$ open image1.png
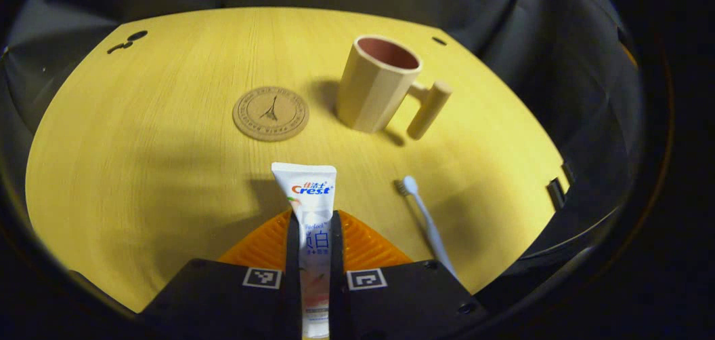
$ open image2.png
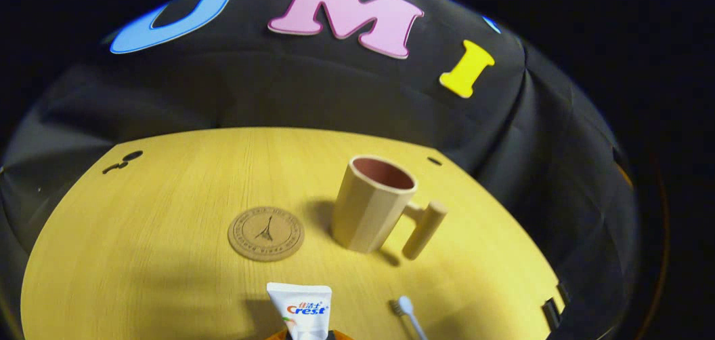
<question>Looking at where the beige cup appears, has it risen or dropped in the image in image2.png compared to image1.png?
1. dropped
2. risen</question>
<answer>1</answer>
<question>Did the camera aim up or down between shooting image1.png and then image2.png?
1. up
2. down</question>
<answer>1</answer>
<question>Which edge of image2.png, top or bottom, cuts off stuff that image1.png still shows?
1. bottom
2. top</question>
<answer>1</answer>
